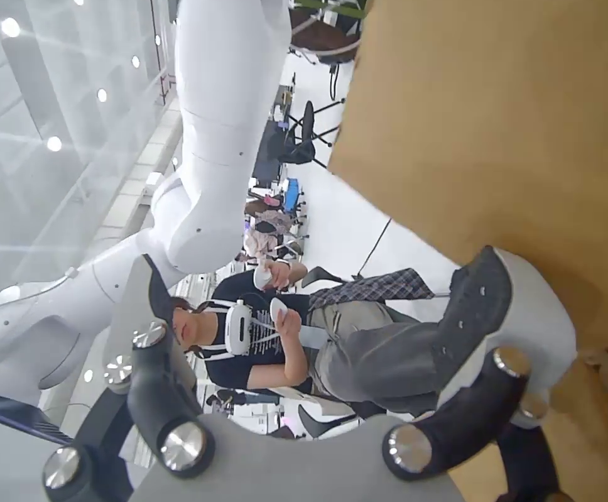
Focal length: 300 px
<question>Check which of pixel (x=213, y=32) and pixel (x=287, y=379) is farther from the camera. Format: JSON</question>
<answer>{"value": "pixel (x=287, y=379)"}</answer>
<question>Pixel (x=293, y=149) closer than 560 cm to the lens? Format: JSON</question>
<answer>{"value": true}</answer>
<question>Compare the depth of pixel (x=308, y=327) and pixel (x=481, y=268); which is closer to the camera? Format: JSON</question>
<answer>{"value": "pixel (x=481, y=268)"}</answer>
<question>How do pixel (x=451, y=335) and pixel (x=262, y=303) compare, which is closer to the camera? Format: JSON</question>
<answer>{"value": "pixel (x=451, y=335)"}</answer>
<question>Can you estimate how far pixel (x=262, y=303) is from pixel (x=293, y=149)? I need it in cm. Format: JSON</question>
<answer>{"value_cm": 225.4}</answer>
